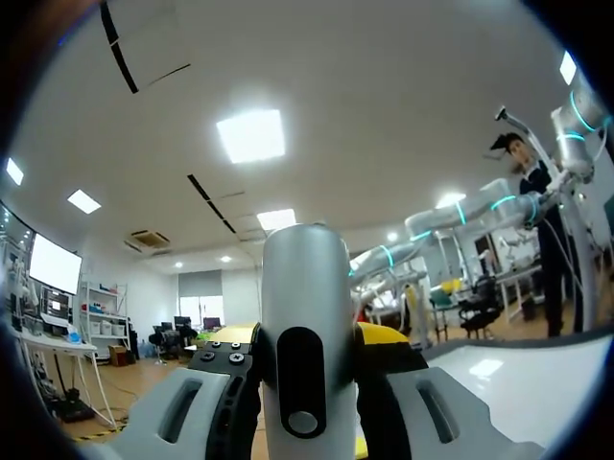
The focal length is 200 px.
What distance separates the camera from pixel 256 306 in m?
4.84

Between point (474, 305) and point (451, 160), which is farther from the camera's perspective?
point (451, 160)

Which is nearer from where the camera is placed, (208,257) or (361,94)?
(361,94)

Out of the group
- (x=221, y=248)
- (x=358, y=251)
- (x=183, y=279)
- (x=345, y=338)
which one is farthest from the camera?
(x=358, y=251)

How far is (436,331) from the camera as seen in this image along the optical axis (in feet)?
6.74

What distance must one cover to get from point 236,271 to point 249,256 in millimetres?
806

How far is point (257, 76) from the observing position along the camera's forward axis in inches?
47.66

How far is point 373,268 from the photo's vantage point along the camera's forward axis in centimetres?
69.3

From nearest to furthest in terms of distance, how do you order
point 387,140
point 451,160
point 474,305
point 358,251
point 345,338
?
point 345,338 → point 474,305 → point 387,140 → point 451,160 → point 358,251

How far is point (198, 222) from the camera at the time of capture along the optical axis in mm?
3049

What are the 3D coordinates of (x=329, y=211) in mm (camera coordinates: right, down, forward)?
(306, -447, 3488)

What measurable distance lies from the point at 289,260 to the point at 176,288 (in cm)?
613.1

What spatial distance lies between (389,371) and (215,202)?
302.4 cm

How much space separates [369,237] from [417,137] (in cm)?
317.6

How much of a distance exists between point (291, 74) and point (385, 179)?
2083mm

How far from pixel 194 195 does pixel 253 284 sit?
3.19 m

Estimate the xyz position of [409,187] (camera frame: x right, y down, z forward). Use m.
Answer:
(1.640, -0.841, 3.080)

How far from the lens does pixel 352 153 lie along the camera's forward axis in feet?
7.43

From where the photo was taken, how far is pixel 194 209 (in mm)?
2686

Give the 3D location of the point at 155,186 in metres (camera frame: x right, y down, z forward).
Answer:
(-2.017, -0.658, 1.999)

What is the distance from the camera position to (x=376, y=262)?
2.303 ft

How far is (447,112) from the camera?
1642 millimetres

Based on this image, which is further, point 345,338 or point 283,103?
point 283,103
